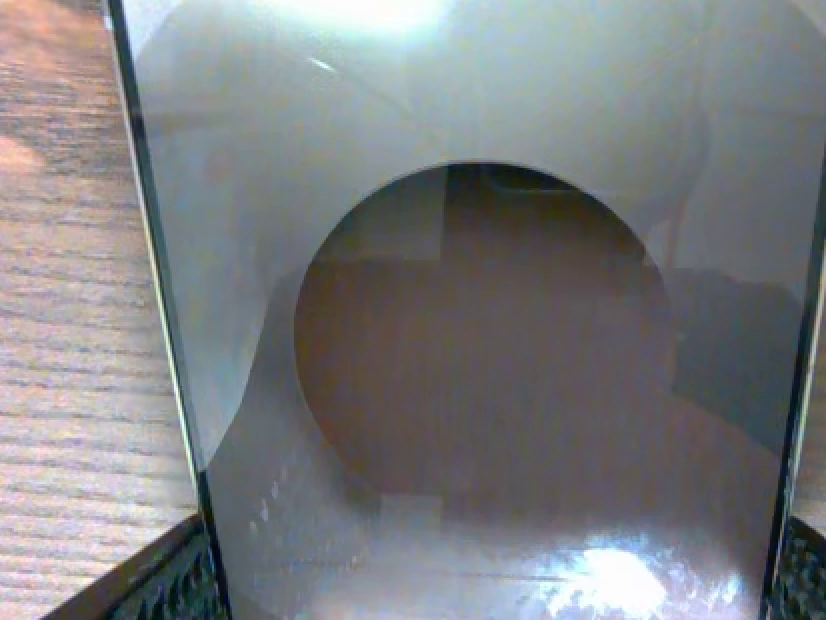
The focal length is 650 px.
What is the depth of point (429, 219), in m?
0.072
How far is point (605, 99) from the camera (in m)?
0.067
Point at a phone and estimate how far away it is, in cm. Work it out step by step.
Location: (489, 163)
Opposite edges: (165, 323), (815, 323)
Size in the image = 815 − 165 = 650 px
Real size ≈ 7.7 cm
Depth = focal length × real size / size in the image = 650 × 7.7 / 650 = 7.7 cm
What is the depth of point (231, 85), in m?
0.067
